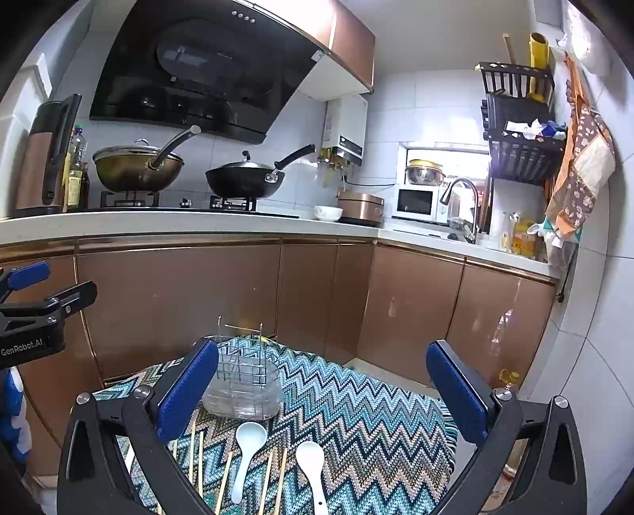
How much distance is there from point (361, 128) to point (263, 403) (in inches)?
70.79

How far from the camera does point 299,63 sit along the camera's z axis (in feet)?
2.649

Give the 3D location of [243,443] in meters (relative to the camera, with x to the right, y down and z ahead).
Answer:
(-0.124, 0.273, 0.300)

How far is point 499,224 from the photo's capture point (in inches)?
47.81

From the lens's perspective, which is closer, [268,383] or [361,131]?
[268,383]

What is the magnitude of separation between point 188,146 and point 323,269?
32.91 inches

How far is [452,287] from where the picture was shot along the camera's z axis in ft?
3.148

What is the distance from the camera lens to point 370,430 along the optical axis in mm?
372

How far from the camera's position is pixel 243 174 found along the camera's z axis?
0.778m

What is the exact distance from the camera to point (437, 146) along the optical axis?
1.416m

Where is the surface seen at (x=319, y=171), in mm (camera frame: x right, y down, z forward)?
(-15, -674, 1584)

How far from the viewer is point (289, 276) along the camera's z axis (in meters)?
0.785

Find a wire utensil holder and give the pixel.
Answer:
[244,380]

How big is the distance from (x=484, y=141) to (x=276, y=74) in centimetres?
133.9

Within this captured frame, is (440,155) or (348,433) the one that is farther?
(440,155)

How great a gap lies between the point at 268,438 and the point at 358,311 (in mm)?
926

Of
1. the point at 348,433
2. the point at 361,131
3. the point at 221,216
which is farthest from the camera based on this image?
the point at 361,131

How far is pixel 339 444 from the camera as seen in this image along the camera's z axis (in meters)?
0.335
